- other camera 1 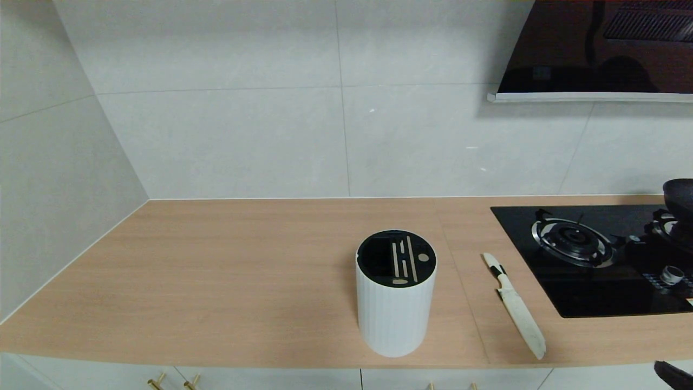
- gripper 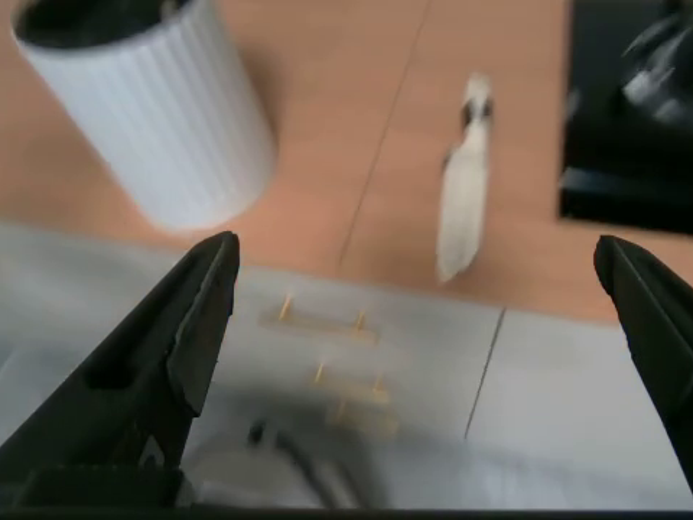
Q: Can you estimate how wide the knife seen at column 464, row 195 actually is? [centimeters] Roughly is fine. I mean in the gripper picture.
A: 4 cm
